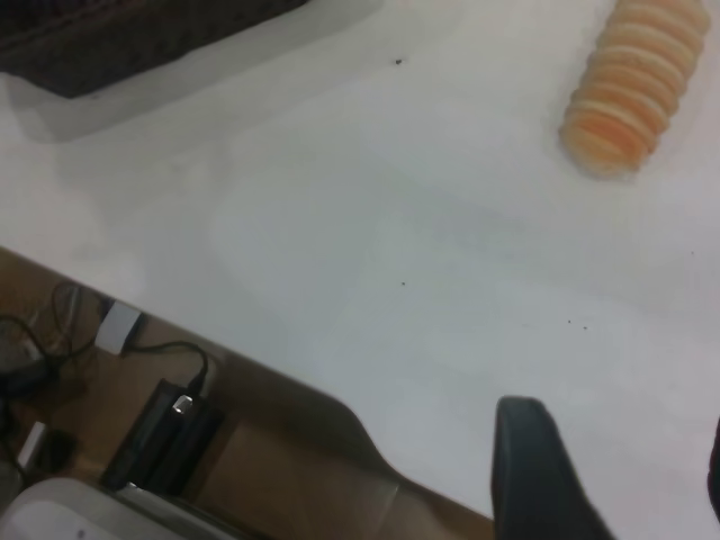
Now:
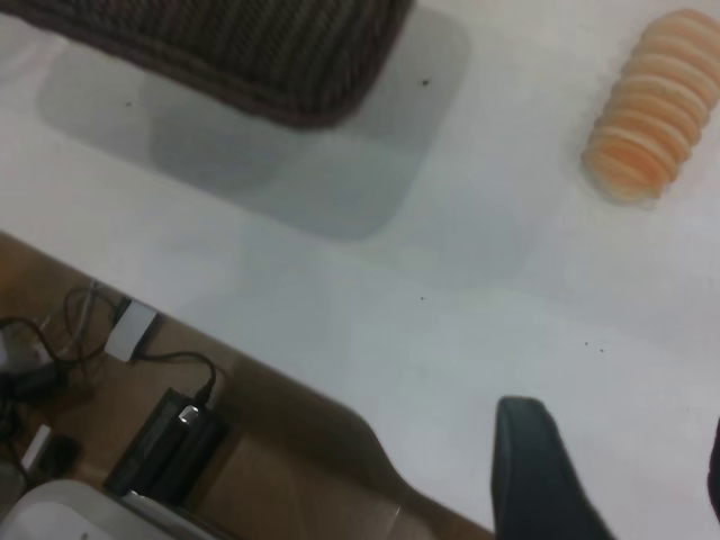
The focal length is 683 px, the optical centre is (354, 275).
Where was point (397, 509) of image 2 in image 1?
[396, 487]
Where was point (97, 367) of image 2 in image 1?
[88, 361]
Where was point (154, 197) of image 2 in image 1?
[127, 192]
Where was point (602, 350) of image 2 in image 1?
[585, 327]
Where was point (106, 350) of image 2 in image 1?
[96, 344]
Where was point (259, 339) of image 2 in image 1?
[240, 332]
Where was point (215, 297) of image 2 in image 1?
[194, 292]
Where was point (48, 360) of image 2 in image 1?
[39, 356]
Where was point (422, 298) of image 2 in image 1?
[403, 283]
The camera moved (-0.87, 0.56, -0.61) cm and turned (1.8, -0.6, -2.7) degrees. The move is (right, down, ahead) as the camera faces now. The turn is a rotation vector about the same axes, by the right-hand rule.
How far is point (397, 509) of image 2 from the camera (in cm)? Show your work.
Match in image 1: (396, 487)
Lens distortion: small
Without the rotation = (396, 487) rotated by (-1.8, 0.6, 2.7) degrees = (393, 513)
Shift in x = 393 - 397 = -4 px, too small to triangulate
Estimated depth ≈ 123.6 cm
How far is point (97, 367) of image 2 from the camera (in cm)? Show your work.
Match in image 1: (88, 361)
Lens distortion: small
Without the rotation = (88, 361) rotated by (-1.8, 0.6, 2.7) degrees = (91, 370)
Shift in x = 91 - 97 = -6 px, too small to triangulate
Estimated depth ≈ 141.1 cm
